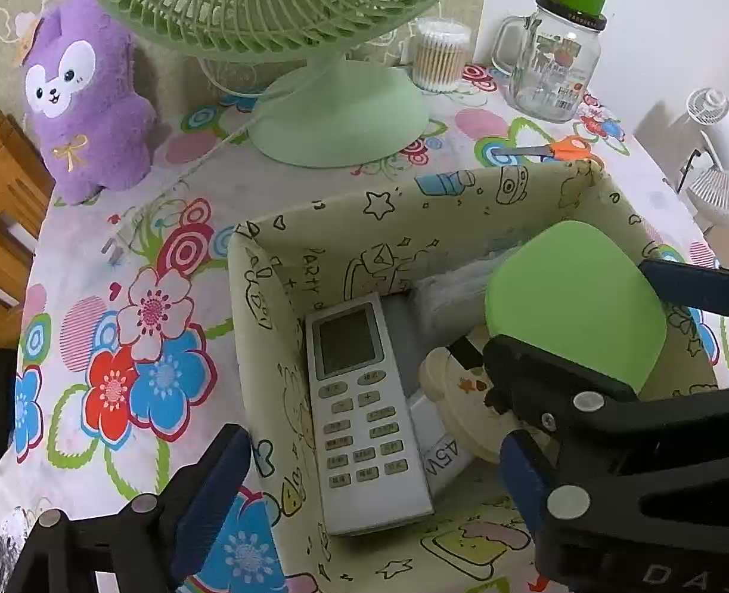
dist the case at <572, 307> to the white remote at <362, 409>:
96 mm
the black strap at <465, 352> depth from viewpoint:
182 mm
pixel <472, 347> camera depth:
185 mm
the green desk fan at <340, 111> camera range:
297 mm
the cream patterned fabric box at <428, 207> observed depth:
158 mm
the cotton-swab tub at <438, 53> camera range:
309 mm
foreground pick, the white remote at <362, 409> vs the case at <572, 307>:
the case
